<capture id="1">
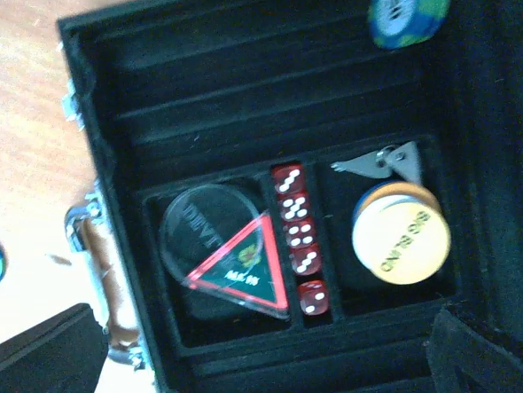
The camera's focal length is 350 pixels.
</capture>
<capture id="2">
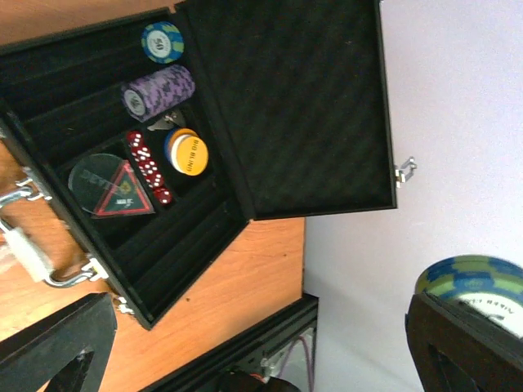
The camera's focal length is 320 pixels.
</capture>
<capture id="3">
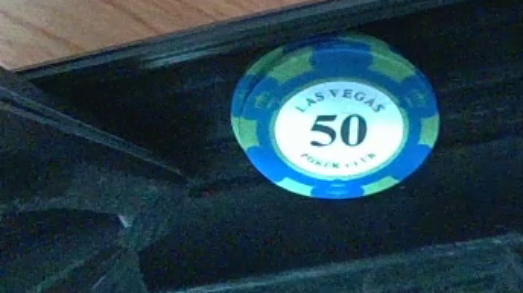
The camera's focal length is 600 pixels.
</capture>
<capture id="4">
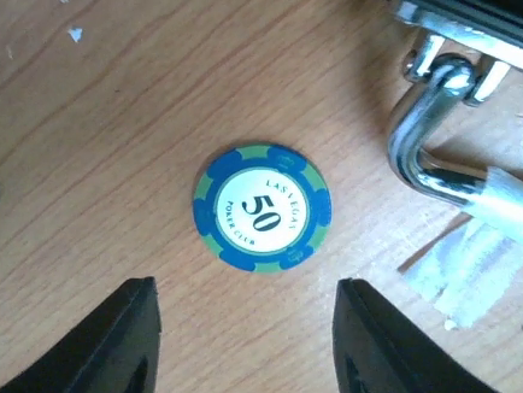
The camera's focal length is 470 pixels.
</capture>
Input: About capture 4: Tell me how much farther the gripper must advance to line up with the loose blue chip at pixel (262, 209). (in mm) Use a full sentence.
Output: Depth-wise, along the approach, the loose blue chip at pixel (262, 209) lies in front of the fingers by 43 millimetres.
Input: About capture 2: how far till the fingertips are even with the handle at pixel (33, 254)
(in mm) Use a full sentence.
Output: Depth-wise, along the approach, the handle at pixel (33, 254) lies in front of the fingers by 156 millimetres.
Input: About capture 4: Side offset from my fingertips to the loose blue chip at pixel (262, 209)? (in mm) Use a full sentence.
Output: The off-center distance of the loose blue chip at pixel (262, 209) from the gripper centerline is 4 millimetres to the right.
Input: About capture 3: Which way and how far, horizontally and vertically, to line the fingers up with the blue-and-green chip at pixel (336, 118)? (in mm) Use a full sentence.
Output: Before approaching the blue-and-green chip at pixel (336, 118), the arm must first move 3 millimetres to the right and 11 millimetres up.
